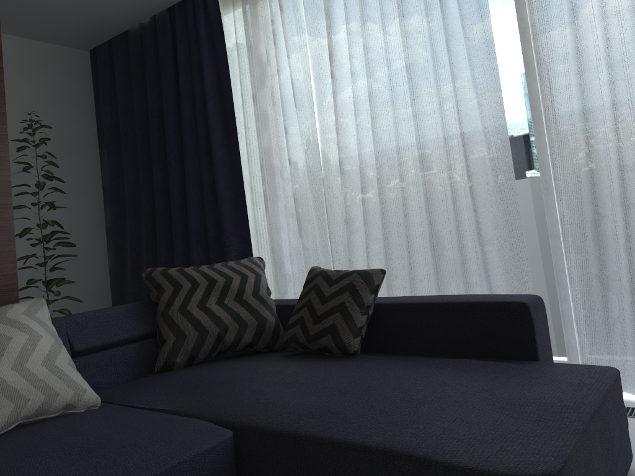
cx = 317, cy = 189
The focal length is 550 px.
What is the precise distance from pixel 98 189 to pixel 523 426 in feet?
13.0

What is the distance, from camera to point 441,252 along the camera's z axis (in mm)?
2773

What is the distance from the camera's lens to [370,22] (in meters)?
3.03

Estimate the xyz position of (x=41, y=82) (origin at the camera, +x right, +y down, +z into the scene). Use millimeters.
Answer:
(-2138, -826, 4249)

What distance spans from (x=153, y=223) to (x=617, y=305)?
10.2ft

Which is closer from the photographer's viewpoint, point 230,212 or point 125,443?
point 125,443

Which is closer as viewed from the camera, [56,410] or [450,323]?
[56,410]

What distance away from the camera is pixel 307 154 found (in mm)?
3305

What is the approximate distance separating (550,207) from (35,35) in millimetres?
3815

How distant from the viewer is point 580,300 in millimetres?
2355

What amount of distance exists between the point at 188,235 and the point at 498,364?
2.62 m

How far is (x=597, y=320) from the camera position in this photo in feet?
7.57

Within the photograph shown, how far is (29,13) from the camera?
379 cm

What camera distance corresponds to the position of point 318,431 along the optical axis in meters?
1.43

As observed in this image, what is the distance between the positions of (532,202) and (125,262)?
3147 millimetres

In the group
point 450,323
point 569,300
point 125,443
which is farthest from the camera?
point 569,300

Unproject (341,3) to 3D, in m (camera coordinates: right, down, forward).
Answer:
(0.14, -1.09, 3.20)

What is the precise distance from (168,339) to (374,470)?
126 cm

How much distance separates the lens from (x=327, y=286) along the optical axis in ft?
7.62

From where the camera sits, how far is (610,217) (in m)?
2.29

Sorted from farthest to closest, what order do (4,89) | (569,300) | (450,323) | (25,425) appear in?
(4,89) > (569,300) > (450,323) > (25,425)

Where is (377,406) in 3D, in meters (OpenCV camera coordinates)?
(0.17, 0.60, 1.51)

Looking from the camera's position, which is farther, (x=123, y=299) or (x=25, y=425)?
(x=123, y=299)
